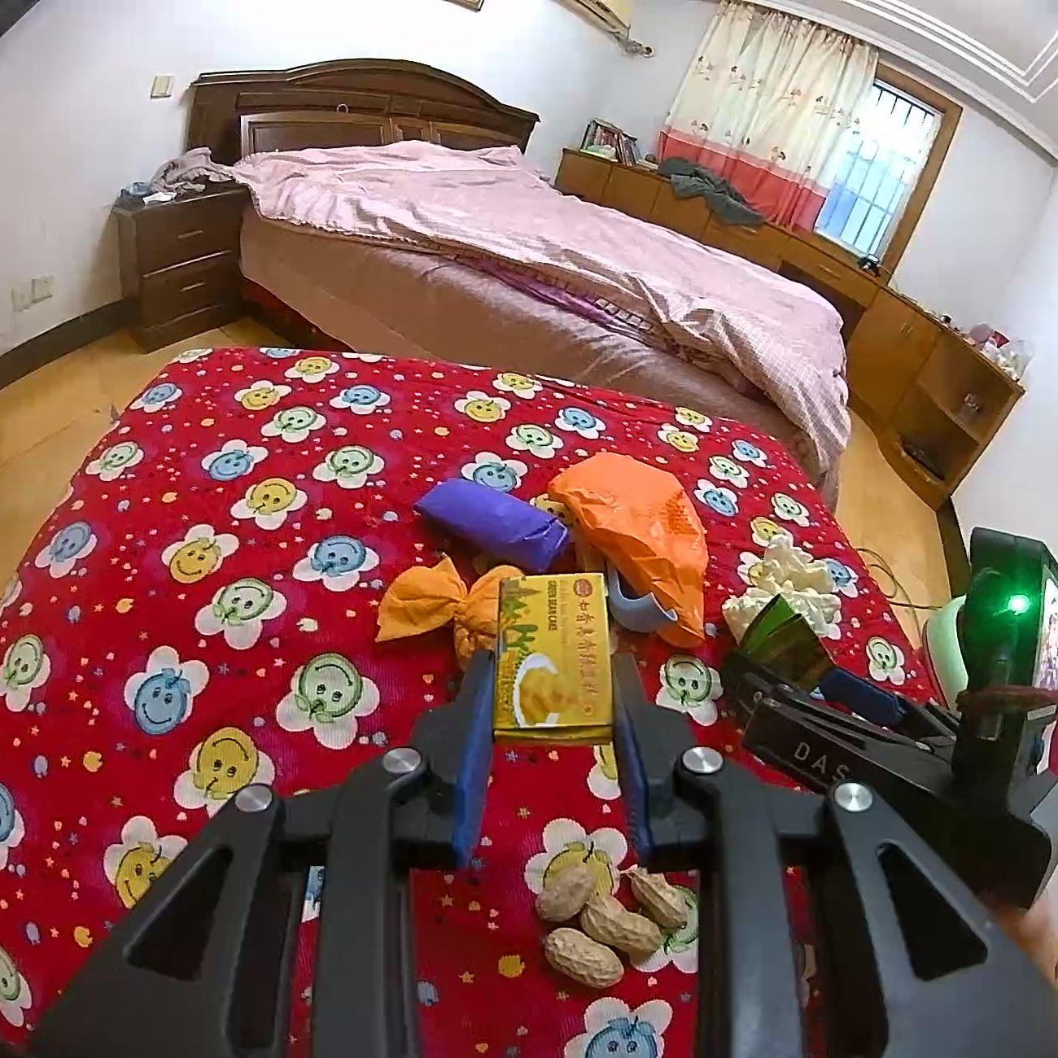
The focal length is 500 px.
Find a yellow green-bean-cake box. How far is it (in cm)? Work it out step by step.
Position in the image: (553, 663)
Edge pixels: (497, 653), (610, 658)
Size in the image = sqrt((610 - 497)^2 + (658 - 653)^2) = 113 px
Physical size: about 2.6 cm
Distance = focal length * physical size / size in the image = 500 * 2.6 / 113 = 11.5 cm
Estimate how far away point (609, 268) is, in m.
0.89
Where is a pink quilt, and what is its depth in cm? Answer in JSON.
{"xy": [525, 236], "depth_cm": 99.3}
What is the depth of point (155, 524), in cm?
19.5
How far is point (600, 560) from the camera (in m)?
0.25
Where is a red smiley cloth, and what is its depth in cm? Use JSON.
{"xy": [200, 504], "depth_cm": 21.4}
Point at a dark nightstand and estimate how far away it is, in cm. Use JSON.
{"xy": [178, 260], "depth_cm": 105.6}
